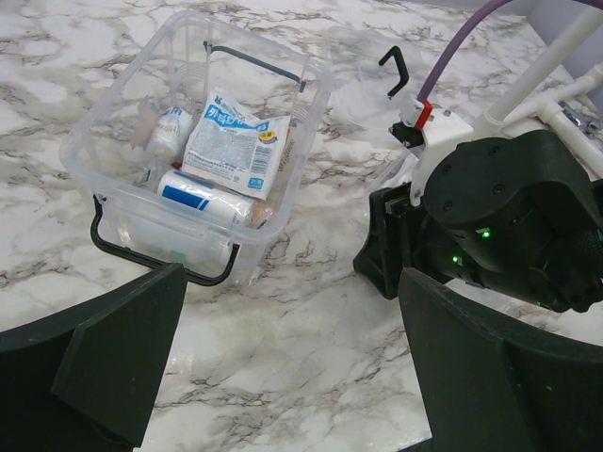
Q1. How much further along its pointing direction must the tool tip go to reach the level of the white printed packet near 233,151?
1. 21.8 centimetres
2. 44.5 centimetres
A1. 1

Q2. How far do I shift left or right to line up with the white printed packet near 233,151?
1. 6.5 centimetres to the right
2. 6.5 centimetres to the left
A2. 2

